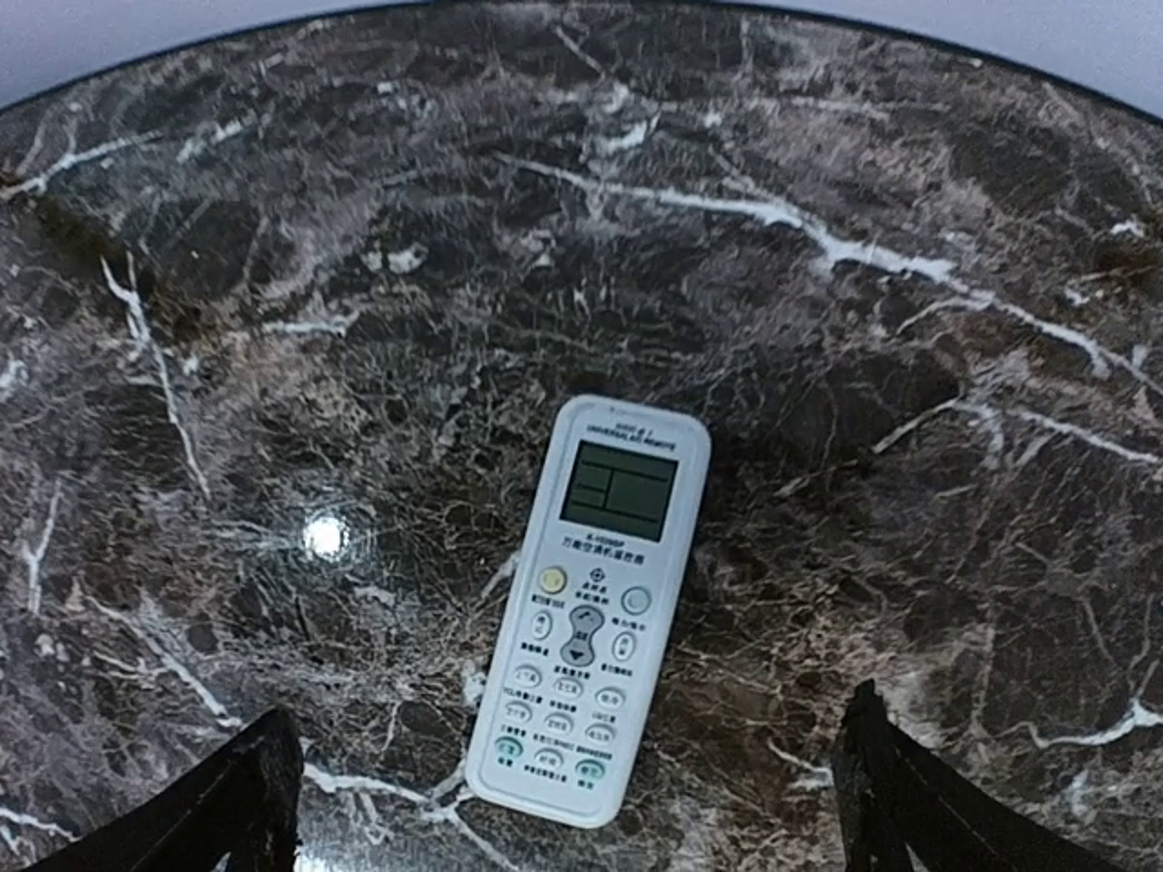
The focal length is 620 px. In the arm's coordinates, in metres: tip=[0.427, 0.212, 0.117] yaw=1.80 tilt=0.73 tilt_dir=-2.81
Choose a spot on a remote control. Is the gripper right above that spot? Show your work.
Remote control: at (575, 667)
Spot straight below the gripper: (595, 692)
Offset right in the image ≈ -0.005 m
Offset up in the image ≈ 0.007 m
Image right, in the arm's axes = (cos(yaw), sin(yaw)) = (cos(1.80), sin(1.80)) = (-0.227, 0.974)
Image up, in the arm's axes = (-sin(yaw), cos(yaw)) = (-0.974, -0.227)
Move = offset right × image right + offset up × image up = -0.005 × (-0.227, 0.974) + 0.007 × (-0.974, -0.227) = (-0.006, -0.006) m
Target = tip + move = (0.427, 0.212) + (-0.006, -0.006) = (0.421, 0.206) m
Distance to move = √((-0.006)² + (-0.006)²) = 0.008 m
Lined up (within 0.02 m)? 0.008 < 0.02, so yes
